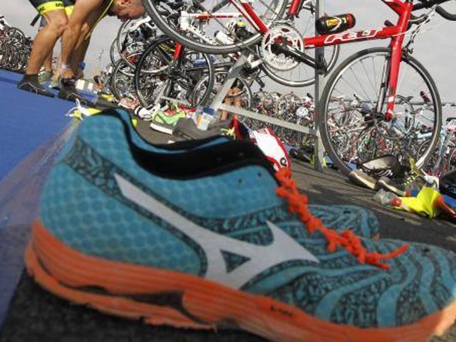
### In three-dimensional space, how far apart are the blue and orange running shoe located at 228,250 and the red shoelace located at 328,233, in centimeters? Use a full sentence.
The actual distance between the blue and orange running shoe located at 228,250 and the red shoelace located at 328,233 is close to 6.7 cm.

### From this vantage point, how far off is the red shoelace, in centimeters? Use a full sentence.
In this image, the depth of the red shoelace is roughly 33.2 cm.

